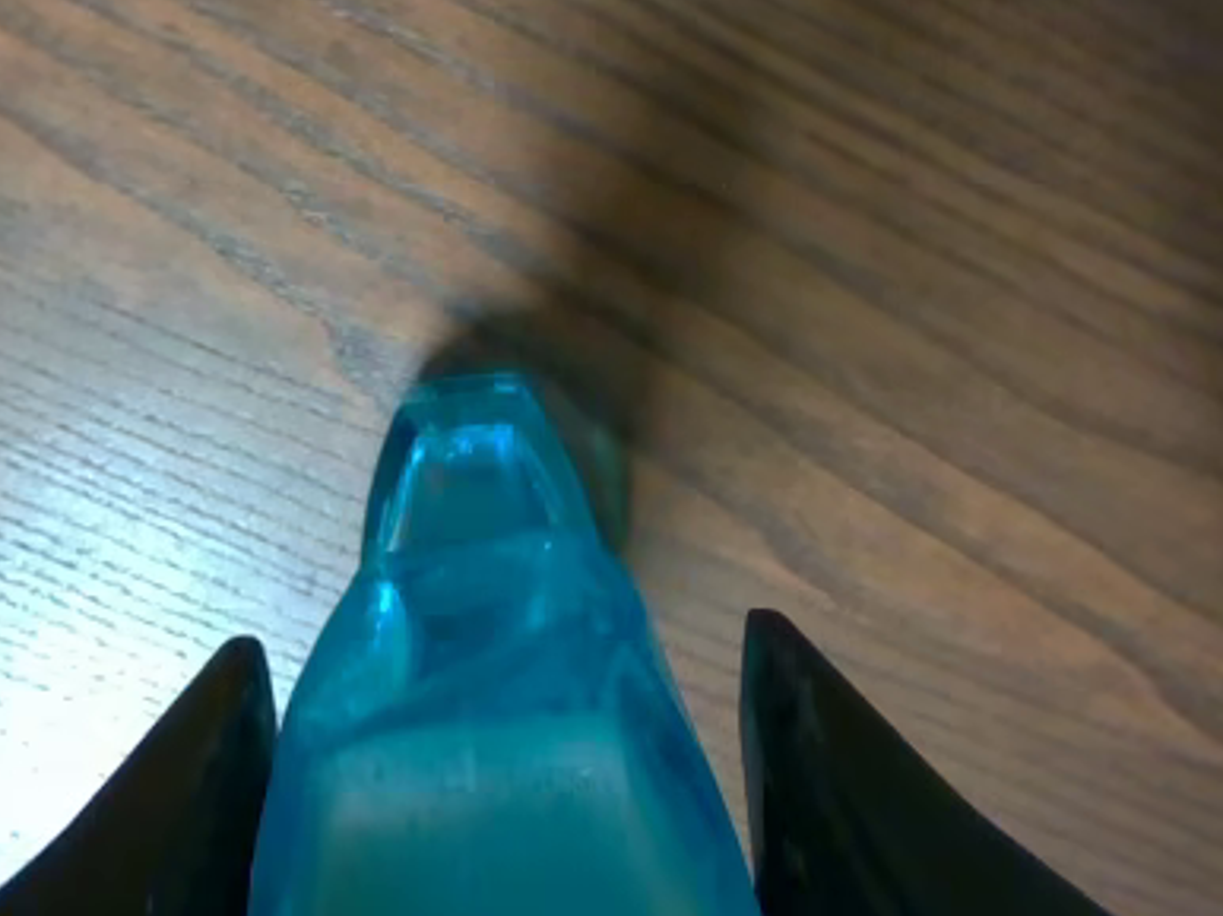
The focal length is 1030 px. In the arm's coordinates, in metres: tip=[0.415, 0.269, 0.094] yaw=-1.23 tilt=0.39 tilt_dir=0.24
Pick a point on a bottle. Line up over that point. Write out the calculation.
Bottle: pixel (489, 778)
Spot straight below the gripper: (482, 720)
Offset right in the image ≈ 0.000 m
Offset up in the image ≈ -0.001 m
Image right, in the arm's axes = (cos(yaw), sin(yaw)) = (cos(-1.23), sin(-1.23)) = (0.334, -0.942)
Image up, in the arm's axes = (-sin(yaw), cos(yaw)) = (0.942, 0.334)
Move = offset right * image right + offset up * image up = 0.000 * (0.334, -0.942) + (-0.001) * (0.942, 0.334) = (-0.001, 0.000) m
Target = tip + move = (0.415, 0.269) + (-0.001, 0.000) = (0.414, 0.269) m
Distance to move = sqrt((-0.001)^2 + 0.000^2) = 0.001 m
Lined up to begin with (within 0.02 m)? 0.001 < 0.02, so yes
